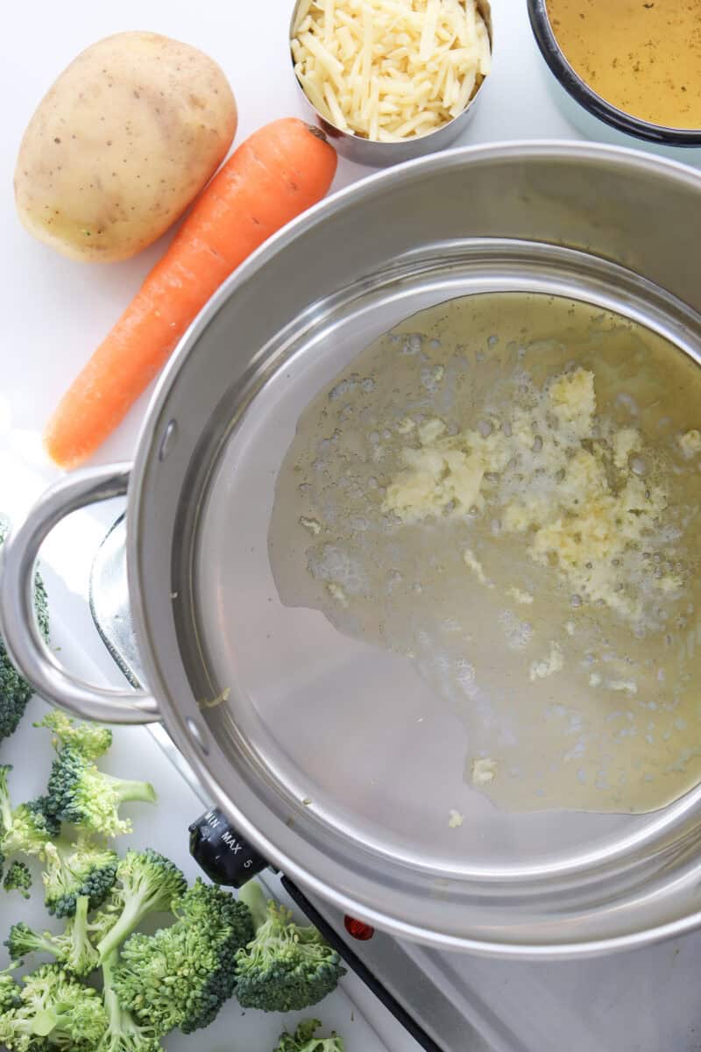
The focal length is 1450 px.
**Tell me the width of the broccoli floret seen at (186, 963) in the real world.
a. 4.7 centimeters
b. 2.4 centimeters**
a

**Can you estimate how wide the large potato actually is?
a. 2.8 centimeters
b. 11.7 centimeters
c. 4.5 centimeters
d. 7.2 centimeters**
d

